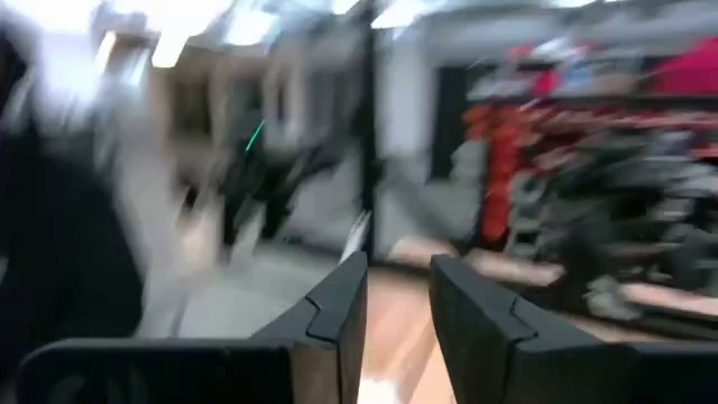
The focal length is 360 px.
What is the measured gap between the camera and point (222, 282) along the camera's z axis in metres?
0.70

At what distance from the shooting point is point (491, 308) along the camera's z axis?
0.228ft

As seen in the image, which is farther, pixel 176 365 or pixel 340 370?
pixel 340 370

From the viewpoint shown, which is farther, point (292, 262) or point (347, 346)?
point (292, 262)

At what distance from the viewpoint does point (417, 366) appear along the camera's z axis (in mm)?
481

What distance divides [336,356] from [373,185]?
63.7 centimetres

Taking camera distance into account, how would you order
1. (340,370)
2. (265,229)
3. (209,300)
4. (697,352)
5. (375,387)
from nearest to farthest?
(697,352) < (340,370) < (375,387) < (209,300) < (265,229)

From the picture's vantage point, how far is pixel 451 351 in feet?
0.28

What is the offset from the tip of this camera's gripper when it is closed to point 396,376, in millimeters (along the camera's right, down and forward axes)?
(35, 200, 351)

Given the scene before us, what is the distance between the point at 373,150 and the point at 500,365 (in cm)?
63.6

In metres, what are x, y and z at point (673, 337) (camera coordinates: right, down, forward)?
(0.470, 0.199, 0.541)

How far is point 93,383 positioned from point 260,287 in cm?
68.9

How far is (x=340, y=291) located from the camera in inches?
3.06

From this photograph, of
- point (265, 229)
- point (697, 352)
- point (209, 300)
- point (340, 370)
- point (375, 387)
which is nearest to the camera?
point (697, 352)

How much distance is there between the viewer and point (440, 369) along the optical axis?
476 mm

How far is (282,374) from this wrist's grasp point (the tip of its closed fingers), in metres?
0.08

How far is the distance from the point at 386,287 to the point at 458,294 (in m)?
0.64

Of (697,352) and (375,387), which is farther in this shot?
(375,387)

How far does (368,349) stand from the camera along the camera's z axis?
1.682 feet

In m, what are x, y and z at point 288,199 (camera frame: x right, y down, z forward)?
(-0.170, -0.013, 0.863)

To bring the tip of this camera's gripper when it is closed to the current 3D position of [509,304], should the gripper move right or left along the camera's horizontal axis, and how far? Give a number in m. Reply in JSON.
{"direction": "right", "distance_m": 0.019}

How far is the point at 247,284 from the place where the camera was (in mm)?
704

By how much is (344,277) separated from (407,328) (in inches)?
20.51

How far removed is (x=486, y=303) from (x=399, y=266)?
2.347ft

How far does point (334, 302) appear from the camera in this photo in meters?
0.07

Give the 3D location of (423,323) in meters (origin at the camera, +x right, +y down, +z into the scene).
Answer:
(0.100, 0.191, 0.582)

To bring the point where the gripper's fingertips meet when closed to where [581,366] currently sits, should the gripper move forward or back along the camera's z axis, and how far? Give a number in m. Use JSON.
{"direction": "back", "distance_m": 0.067}
